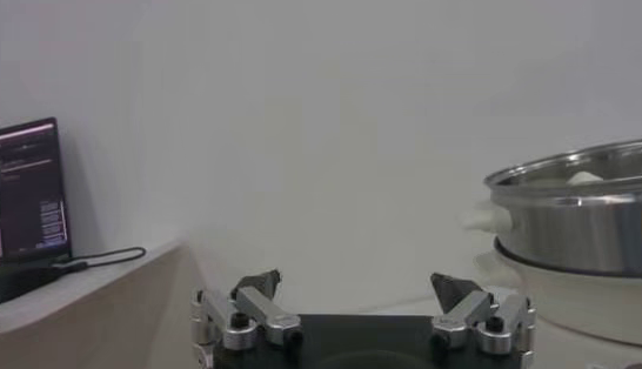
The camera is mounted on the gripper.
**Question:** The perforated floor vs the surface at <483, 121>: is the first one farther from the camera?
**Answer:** no perforated floor visible

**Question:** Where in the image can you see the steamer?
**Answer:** <622, 220>

